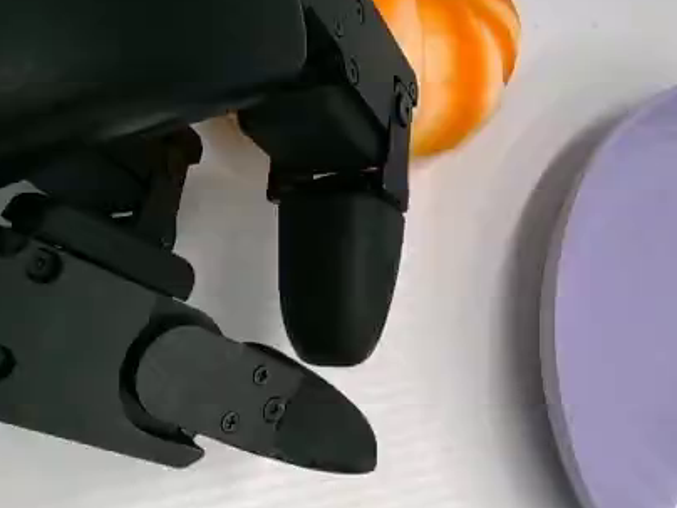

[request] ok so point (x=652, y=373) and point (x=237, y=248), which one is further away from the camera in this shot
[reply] Point (x=652, y=373)
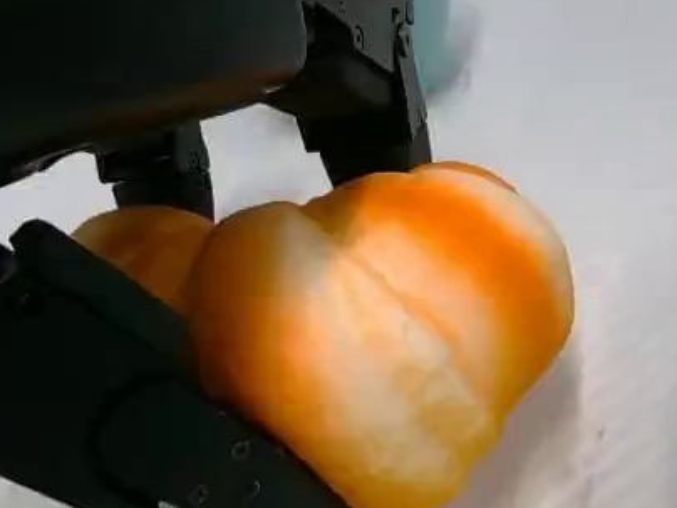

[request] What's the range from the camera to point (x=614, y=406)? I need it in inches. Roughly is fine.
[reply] 6 inches
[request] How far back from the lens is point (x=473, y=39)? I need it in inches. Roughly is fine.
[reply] 11 inches
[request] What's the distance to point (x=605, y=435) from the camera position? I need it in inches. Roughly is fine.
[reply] 6 inches
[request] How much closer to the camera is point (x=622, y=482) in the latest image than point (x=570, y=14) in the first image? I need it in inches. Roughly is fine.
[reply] 5 inches
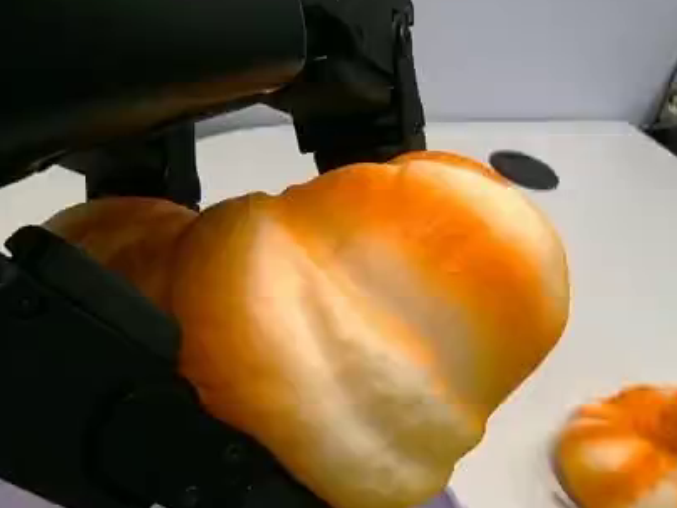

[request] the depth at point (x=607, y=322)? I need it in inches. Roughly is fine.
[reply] 15 inches
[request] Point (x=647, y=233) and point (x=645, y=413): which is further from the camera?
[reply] Point (x=647, y=233)
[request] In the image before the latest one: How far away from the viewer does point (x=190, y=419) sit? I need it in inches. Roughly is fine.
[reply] 3 inches
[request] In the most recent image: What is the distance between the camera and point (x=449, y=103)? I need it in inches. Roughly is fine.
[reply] 21 inches
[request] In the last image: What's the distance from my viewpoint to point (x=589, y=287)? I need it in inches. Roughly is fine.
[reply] 16 inches
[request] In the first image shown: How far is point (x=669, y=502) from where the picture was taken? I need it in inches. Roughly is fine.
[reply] 9 inches
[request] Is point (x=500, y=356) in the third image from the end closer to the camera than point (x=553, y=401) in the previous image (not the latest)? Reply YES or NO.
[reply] NO
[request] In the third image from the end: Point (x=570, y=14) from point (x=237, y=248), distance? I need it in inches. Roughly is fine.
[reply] 6 inches
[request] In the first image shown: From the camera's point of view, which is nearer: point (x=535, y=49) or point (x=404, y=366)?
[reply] Point (x=404, y=366)
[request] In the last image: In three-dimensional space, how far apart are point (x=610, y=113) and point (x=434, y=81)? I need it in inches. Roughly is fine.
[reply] 8 inches
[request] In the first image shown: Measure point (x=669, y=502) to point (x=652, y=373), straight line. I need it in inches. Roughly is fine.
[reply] 2 inches
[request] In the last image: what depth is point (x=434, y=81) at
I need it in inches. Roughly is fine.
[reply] 21 inches
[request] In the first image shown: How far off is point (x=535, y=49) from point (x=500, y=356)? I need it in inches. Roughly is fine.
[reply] 4 inches
